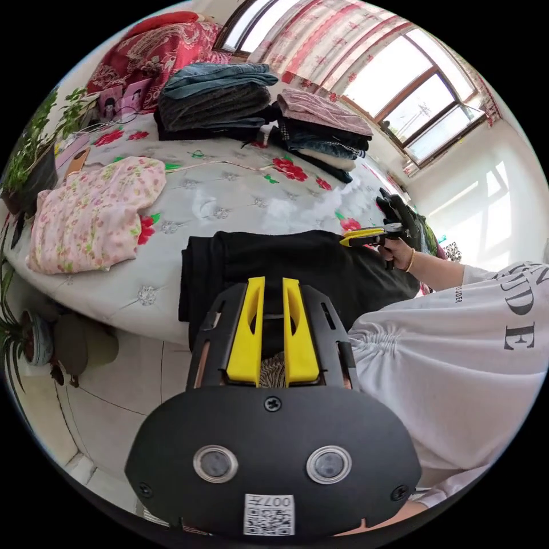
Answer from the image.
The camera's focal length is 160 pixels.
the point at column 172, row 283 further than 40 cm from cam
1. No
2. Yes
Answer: 1
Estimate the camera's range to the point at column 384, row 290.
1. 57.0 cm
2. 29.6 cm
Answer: 1
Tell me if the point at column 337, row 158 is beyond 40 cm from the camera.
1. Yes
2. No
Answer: 1
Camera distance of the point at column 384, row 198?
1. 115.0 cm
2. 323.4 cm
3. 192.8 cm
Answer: 1
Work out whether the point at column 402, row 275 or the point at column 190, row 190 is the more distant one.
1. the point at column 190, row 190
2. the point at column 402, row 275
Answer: 2
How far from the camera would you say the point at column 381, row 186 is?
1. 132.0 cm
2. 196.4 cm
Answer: 1
